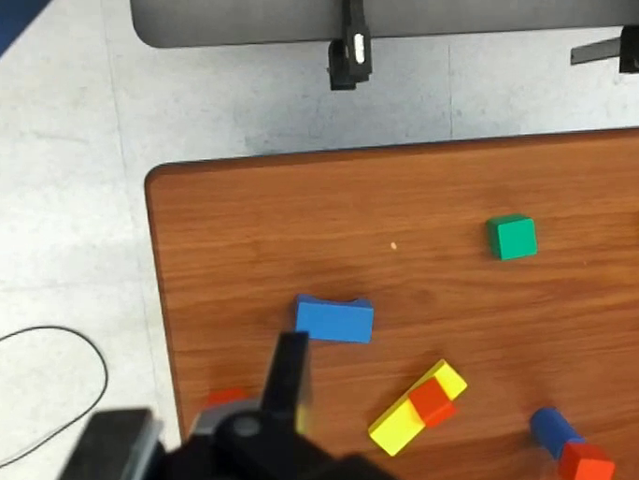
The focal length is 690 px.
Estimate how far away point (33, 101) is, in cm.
121.6
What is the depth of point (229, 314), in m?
0.572
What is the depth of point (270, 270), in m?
0.568
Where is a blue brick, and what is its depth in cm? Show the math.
Position in the image: (334, 320)
Edge pixels: (297, 316), (372, 321)
Size in pixels = sqrt((372 - 297)^2 + (321 - 316)^2) = 75 px
Physical size: about 6.2 cm
Distance from the camera = focal length * physical size / size in pixels = 690 * 6.2 / 75 = 57.0 cm
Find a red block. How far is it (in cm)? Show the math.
Position in the image: (584, 465)
Edge pixels: (559, 460), (611, 476)
Size in pixels = sqrt((611 - 559)^2 + (476 - 460)^2) = 54 px
Physical size: about 4.2 cm
Distance from the camera = focal length * physical size / size in pixels = 690 * 4.2 / 54 = 53.7 cm
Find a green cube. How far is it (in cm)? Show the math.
Position in the image: (509, 228)
Edge pixels: (489, 240), (535, 233)
Size in pixels = sqrt((535 - 489)^2 + (240 - 233)^2) = 47 px
Physical size: about 3.7 cm
Distance from the camera = focal length * physical size / size in pixels = 690 * 3.7 / 47 = 54.3 cm
